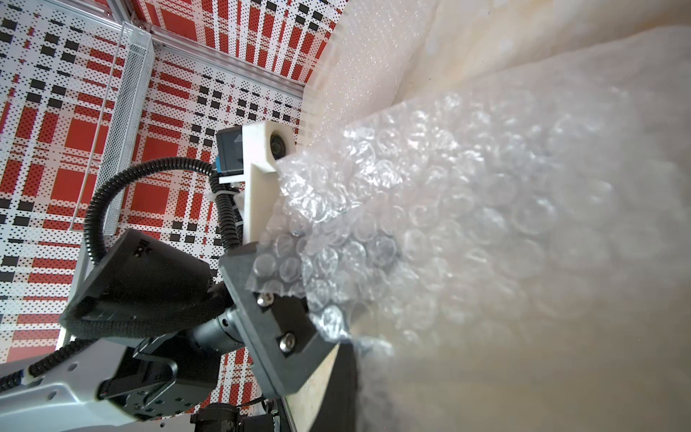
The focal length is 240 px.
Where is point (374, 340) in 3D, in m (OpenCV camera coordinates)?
(0.010, 0.042, 0.085)

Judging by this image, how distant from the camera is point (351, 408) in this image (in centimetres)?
6.4

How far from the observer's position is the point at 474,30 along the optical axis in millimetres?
165

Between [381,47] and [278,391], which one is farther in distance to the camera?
[381,47]

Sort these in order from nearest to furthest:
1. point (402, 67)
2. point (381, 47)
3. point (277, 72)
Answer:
point (402, 67) < point (381, 47) < point (277, 72)

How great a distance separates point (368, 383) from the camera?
0.229 ft

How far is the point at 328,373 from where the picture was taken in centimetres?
29.1

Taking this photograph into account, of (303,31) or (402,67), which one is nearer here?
(402,67)

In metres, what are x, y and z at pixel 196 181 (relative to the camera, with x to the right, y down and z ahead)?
(-0.420, -0.081, 0.672)

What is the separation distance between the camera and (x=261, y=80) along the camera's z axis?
0.751 metres

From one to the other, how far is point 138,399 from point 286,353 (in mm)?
179

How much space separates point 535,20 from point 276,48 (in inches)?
27.70

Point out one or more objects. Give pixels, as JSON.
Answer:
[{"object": "bubble wrap", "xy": [448, 224]}]

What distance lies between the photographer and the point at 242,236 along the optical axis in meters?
0.167

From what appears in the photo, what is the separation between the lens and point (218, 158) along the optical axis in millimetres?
174

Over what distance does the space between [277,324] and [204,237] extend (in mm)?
670

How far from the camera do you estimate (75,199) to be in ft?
1.824

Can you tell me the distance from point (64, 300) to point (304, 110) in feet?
2.274
